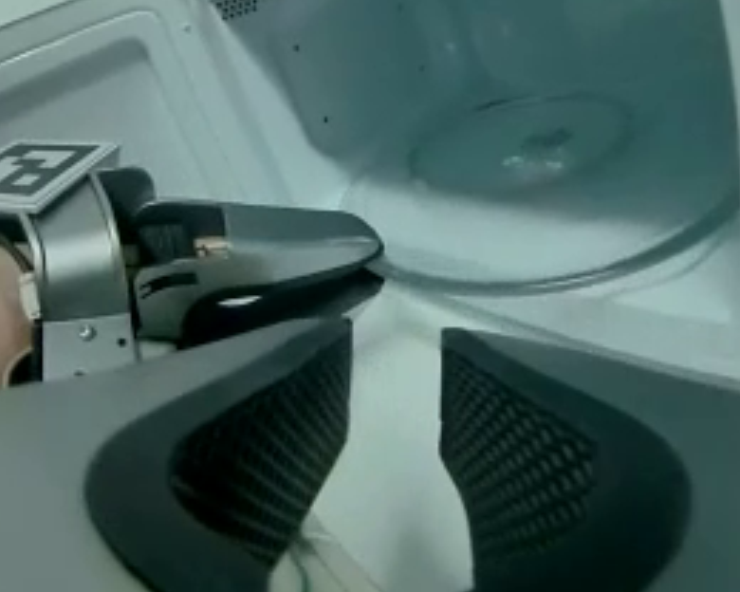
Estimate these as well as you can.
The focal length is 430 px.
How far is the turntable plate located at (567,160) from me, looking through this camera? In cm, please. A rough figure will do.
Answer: 25
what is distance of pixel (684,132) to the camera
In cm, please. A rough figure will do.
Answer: 21
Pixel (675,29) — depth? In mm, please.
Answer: 234
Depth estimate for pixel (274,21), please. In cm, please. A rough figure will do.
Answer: 27
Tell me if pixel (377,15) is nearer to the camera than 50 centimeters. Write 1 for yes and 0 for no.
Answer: 1
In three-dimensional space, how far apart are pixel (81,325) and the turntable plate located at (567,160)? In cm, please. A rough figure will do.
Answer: 27
